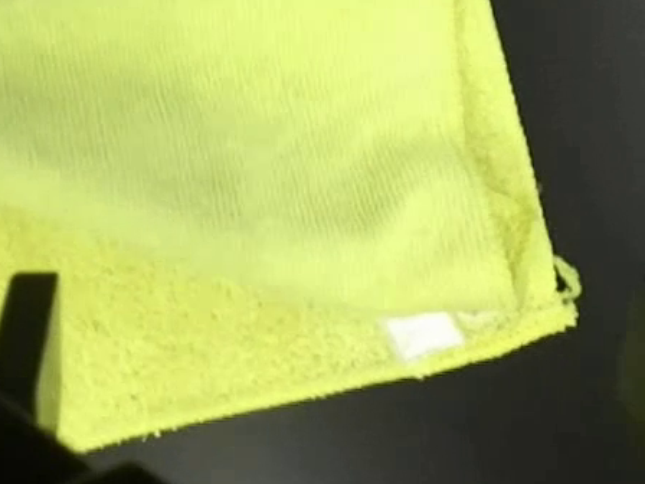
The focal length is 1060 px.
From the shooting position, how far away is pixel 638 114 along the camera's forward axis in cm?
32.1

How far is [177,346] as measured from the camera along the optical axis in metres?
0.326

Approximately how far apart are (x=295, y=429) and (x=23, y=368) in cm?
22.8

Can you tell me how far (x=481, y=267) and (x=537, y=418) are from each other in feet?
0.226

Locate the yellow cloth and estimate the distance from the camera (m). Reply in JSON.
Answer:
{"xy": [159, 100], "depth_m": 0.292}

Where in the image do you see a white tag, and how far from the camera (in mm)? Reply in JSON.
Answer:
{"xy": [425, 337], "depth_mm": 335}

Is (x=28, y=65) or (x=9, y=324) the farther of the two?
(x=28, y=65)

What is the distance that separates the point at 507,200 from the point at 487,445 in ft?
0.272

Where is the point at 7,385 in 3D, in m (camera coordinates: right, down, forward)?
(-0.037, 0.017, 0.122)

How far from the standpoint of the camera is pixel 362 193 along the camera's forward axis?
0.302 metres

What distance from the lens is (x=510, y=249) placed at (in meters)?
0.325

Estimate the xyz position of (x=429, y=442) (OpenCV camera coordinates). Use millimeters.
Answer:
(33, 64, 353)

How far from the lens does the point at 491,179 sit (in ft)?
1.051

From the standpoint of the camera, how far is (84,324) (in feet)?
1.053

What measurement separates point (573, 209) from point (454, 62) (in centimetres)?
6.1

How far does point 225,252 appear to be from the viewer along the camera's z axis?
0.300 m

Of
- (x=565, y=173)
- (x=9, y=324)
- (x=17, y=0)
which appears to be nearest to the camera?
(x=9, y=324)

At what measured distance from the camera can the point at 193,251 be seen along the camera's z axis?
29.9 centimetres
